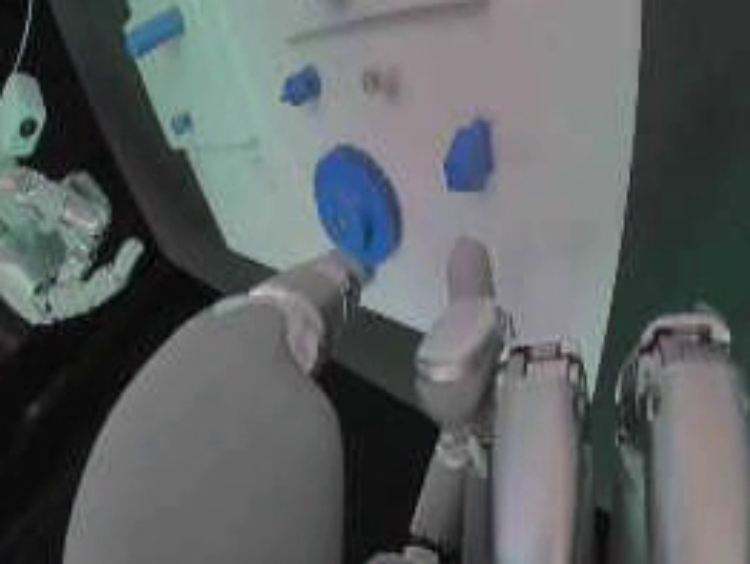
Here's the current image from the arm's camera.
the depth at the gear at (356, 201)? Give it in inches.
8.1 in
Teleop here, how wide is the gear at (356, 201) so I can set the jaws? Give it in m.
0.058 m
